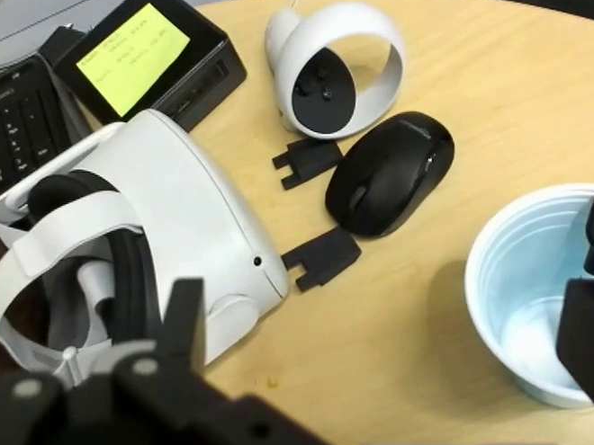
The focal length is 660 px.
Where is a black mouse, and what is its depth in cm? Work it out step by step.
Position in the image: (397, 163)
Opposite edges: (341, 225), (435, 121)
Size in pixels = sqrt((435 - 341)**2 + (225 - 121)**2) = 140 px
Real size ~ 9.2 cm
Distance = focal length * real size / size in pixels = 660 * 9.2 / 140 = 43.4 cm
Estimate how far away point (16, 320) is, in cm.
42.7
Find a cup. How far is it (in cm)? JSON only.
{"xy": [528, 250], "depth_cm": 33.0}
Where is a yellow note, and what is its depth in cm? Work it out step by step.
Position in the image: (132, 57)
Opposite edges: (98, 90), (174, 25)
Size in pixels = sqrt((174 - 98)**2 + (90 - 25)**2) = 100 px
Real size ~ 7.8 cm
Distance = focal length * real size / size in pixels = 660 * 7.8 / 100 = 51.5 cm
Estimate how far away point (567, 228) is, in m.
0.32
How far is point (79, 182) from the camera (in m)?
0.42
